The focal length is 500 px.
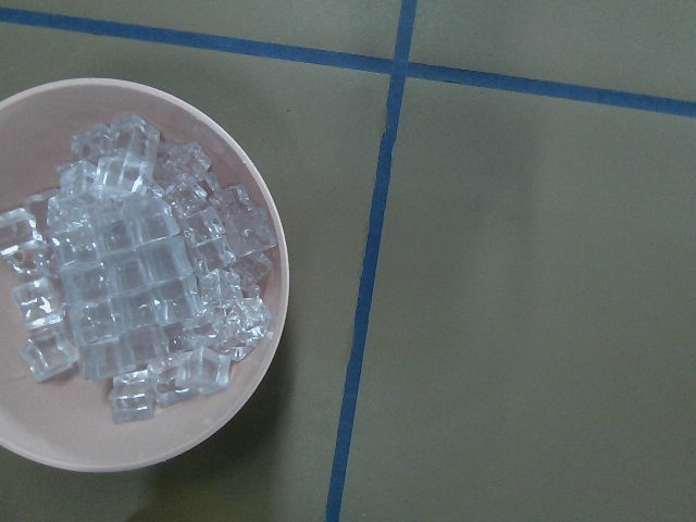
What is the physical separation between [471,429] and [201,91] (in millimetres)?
300

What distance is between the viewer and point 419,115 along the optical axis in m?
0.345

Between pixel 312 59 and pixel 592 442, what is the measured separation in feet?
1.079

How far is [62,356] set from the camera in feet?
1.025

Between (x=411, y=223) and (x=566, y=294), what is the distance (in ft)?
0.385

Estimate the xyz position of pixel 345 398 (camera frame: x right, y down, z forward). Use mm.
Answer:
(-3, 98, 353)

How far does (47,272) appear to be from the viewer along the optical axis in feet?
0.998

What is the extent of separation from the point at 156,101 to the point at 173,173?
0.167ft

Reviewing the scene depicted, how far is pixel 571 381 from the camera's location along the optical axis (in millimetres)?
349

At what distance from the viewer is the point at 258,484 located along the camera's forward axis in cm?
35.5

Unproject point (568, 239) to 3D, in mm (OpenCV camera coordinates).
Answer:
(151, -13, 346)

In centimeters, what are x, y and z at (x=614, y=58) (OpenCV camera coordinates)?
(18.1, -13.7, 34.1)

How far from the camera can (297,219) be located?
350 millimetres

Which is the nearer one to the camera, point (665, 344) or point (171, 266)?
point (171, 266)

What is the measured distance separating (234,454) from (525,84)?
0.327m

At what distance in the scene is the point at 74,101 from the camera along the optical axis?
0.879ft

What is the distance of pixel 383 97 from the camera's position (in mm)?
346

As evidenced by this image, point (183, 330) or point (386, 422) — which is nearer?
point (183, 330)

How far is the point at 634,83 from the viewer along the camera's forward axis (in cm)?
34.2

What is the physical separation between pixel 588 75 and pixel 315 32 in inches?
7.43
